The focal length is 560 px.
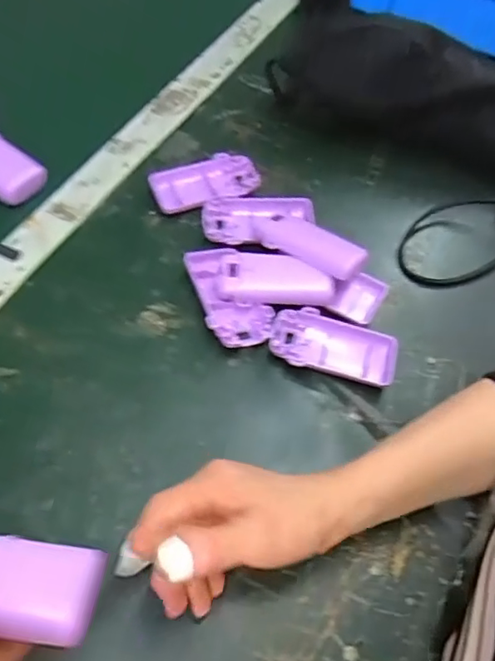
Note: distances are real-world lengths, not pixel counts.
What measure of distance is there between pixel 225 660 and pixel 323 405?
0.178m

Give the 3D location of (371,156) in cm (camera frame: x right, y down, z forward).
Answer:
(12.6, -17.7, 57.2)

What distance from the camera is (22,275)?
460mm

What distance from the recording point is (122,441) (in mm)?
388

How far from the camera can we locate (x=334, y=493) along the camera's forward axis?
31.2 cm

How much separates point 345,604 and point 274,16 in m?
0.686

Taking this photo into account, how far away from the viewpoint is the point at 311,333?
0.443 metres

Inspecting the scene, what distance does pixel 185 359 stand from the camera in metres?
0.433

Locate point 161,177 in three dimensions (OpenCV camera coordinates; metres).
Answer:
(-0.079, -0.141, 0.522)

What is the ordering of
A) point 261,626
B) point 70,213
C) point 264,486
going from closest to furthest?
point 264,486, point 261,626, point 70,213

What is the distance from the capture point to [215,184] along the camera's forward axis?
1.751 feet

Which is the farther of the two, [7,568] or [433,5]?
[433,5]

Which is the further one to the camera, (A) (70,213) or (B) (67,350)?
(A) (70,213)

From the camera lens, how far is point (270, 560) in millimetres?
287

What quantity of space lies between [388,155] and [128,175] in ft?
0.845

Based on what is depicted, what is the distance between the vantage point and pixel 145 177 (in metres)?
0.529

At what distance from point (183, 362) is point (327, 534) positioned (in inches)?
7.05

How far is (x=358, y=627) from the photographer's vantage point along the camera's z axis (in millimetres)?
342

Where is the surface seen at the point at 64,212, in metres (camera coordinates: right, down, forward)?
(-0.162, -0.104, 0.503)

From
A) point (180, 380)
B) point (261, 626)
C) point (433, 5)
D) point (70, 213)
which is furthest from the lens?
point (433, 5)

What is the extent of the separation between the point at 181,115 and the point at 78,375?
317 millimetres

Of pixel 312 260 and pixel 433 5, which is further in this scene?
pixel 433 5

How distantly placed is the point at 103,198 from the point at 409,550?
1.264 ft
